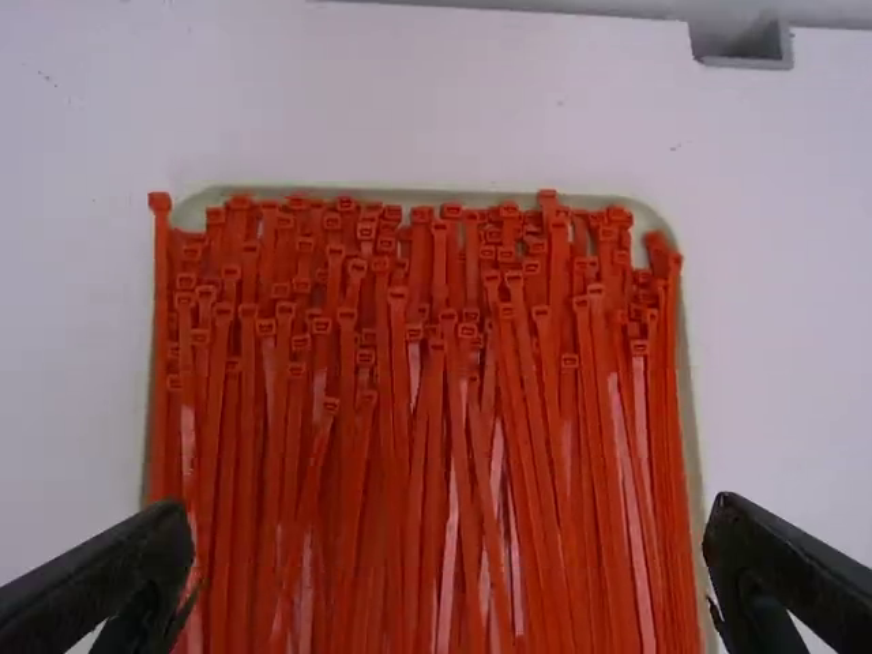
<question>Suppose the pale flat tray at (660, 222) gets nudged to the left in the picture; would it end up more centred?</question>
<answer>yes</answer>
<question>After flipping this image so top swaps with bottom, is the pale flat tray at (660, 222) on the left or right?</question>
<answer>right</answer>
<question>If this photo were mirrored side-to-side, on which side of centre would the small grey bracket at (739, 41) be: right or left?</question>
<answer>left</answer>
